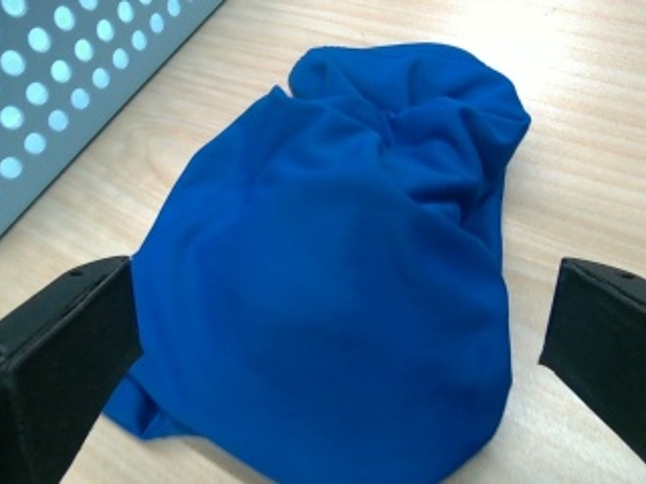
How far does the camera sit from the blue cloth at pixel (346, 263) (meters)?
Estimated at 0.129 m.

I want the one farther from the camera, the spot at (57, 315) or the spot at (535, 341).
That would be the spot at (535, 341).

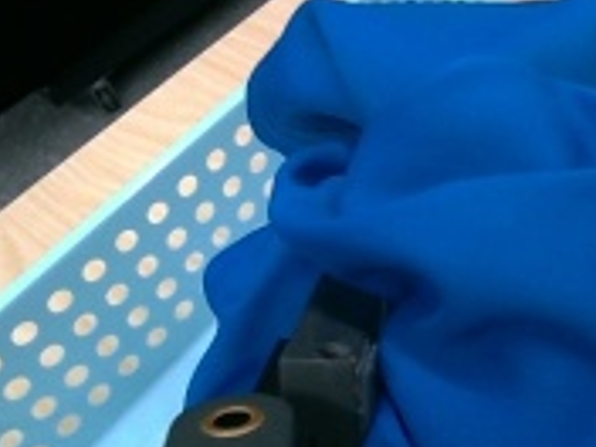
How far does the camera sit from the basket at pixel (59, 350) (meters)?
Estimated at 0.282 m.

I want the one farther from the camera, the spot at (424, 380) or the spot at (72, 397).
That would be the spot at (72, 397).

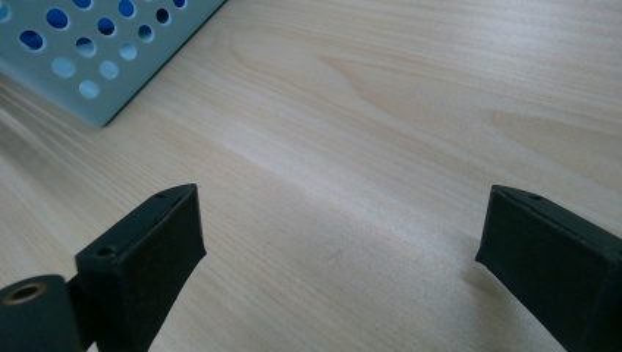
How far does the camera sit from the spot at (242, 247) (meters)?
Estimated at 0.131 m.

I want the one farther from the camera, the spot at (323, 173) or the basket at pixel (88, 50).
That would be the basket at pixel (88, 50).

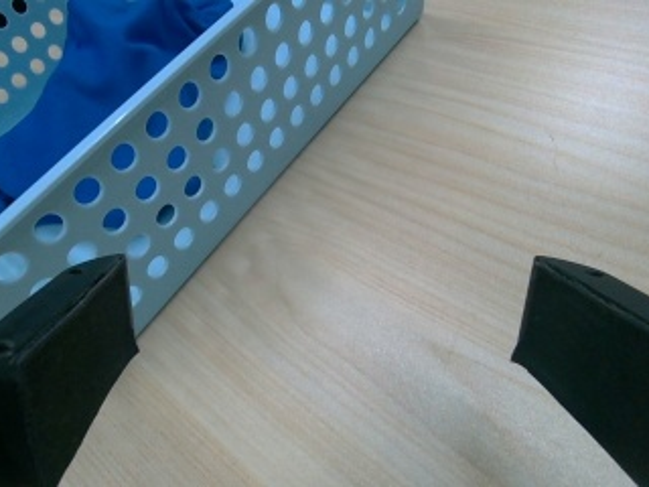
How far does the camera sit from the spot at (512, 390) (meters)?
Estimated at 0.145 m.

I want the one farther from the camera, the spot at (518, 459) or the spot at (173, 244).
That would be the spot at (173, 244).

